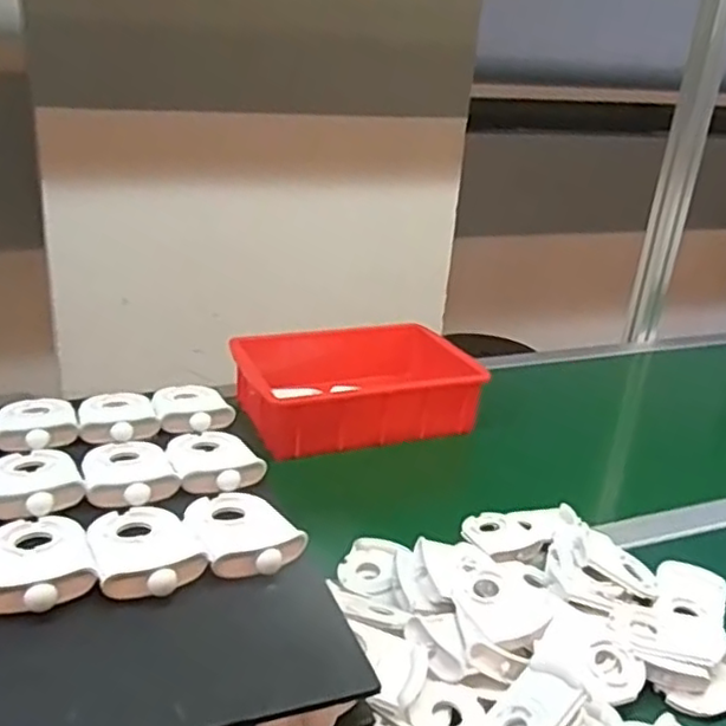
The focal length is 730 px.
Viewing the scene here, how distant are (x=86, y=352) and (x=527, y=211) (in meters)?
1.428

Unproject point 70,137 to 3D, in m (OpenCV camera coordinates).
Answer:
(-0.453, -0.348, 1.121)

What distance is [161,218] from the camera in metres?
1.262

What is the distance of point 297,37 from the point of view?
1.484 meters

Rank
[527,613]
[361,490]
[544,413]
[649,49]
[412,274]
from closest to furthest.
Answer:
[527,613]
[361,490]
[544,413]
[412,274]
[649,49]

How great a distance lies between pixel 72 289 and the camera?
1.262 meters

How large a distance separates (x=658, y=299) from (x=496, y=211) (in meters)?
0.982

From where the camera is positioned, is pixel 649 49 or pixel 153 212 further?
pixel 649 49

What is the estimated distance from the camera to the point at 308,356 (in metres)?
1.090

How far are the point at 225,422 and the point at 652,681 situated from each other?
394 millimetres

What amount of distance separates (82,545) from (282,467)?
17.29 inches

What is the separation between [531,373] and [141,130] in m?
0.769

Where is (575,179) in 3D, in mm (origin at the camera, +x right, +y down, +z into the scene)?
(623, -541, 2215)

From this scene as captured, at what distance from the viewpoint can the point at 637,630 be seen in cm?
61.5

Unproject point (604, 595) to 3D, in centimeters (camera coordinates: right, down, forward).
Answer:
(21.2, 20.5, 65.2)

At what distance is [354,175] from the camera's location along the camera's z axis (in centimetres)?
133.5

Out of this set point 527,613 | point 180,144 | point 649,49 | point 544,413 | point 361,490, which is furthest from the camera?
point 649,49

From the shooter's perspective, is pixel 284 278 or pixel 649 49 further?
pixel 649 49

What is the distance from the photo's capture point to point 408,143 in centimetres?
133.9

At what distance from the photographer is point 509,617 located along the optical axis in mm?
588

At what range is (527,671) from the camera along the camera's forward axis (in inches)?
21.19

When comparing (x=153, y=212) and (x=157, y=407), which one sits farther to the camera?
(x=153, y=212)

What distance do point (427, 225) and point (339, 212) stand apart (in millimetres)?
200
